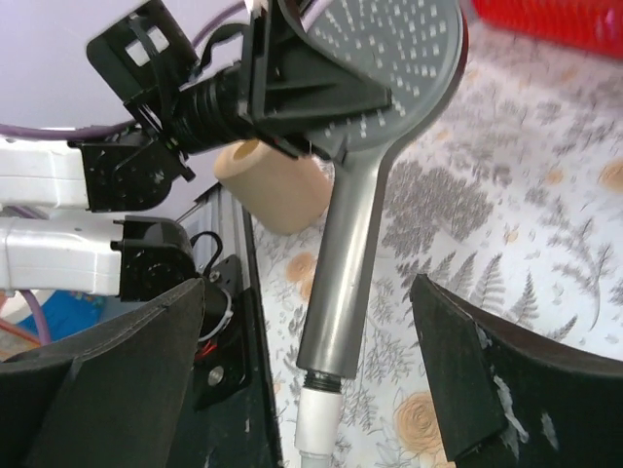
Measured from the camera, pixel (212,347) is 41.4 centimeters away.
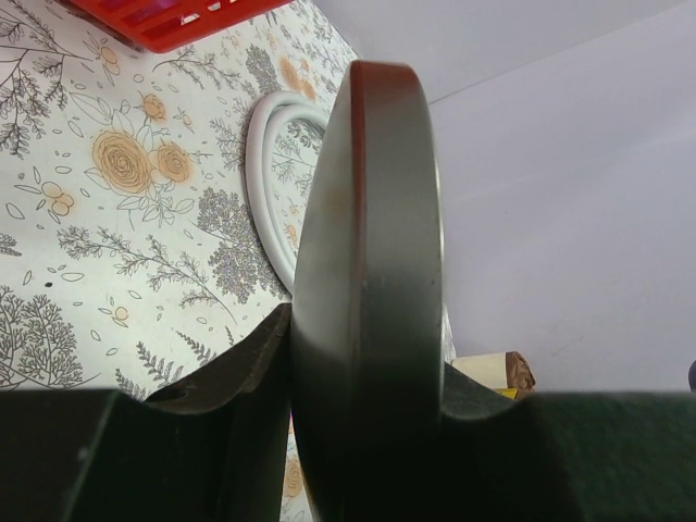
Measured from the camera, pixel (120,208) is 24.7 centimeters away.
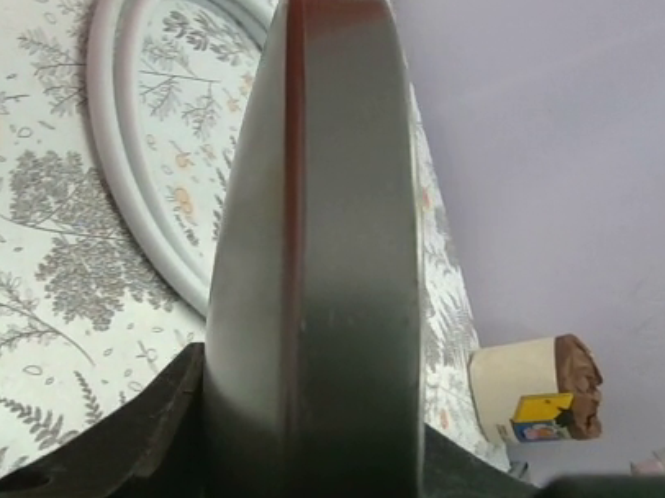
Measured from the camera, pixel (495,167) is 88.6 centimeters away.
